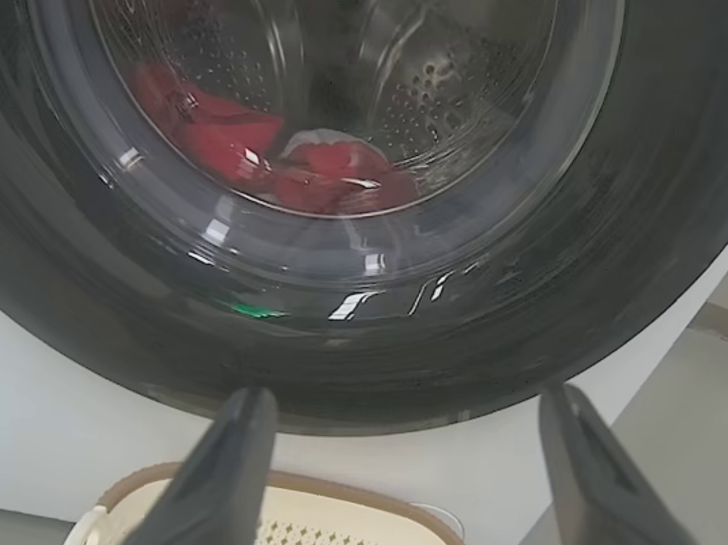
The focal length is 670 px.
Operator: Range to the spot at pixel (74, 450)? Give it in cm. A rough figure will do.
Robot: Approx. 49 cm
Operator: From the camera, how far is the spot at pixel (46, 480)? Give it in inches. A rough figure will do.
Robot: Approx. 20 in
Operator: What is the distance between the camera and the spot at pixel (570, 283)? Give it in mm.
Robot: Approx. 402 mm
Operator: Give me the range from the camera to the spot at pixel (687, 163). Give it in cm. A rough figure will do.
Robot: Approx. 36 cm
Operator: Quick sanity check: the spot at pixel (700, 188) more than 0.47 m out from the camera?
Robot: No
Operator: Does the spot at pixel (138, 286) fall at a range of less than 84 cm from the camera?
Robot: Yes
